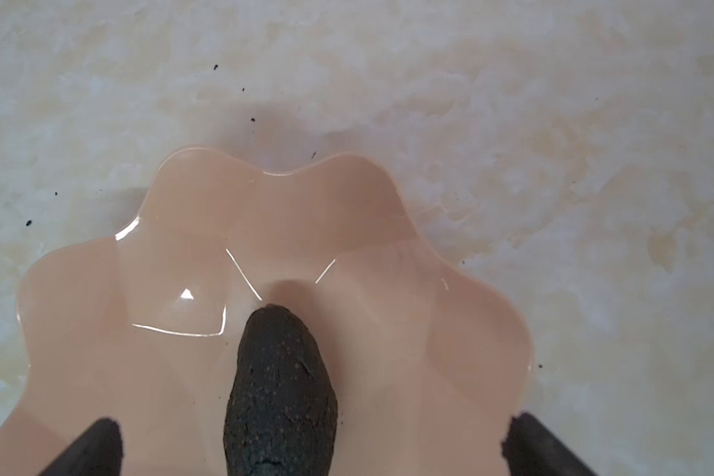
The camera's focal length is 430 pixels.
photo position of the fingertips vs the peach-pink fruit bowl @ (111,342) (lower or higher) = lower
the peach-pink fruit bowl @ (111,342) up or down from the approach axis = down
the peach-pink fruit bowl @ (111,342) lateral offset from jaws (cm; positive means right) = -10.7
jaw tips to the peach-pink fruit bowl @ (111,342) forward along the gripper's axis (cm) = 11.7
